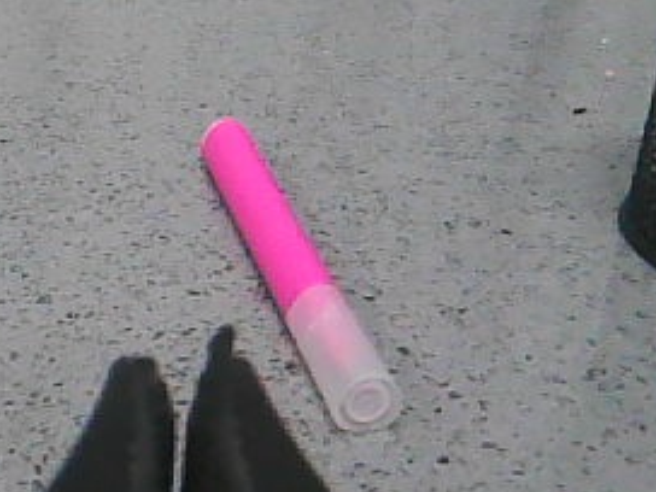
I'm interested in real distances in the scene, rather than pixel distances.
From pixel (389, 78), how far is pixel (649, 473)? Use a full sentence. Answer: As the crow flies, pixel (389, 78) to pixel (649, 473) is 21.4 centimetres.
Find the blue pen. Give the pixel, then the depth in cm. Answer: The camera can't see the blue pen from here.
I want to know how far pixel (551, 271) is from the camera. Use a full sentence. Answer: The z-distance from the camera to pixel (551, 271) is 33.0 centimetres.
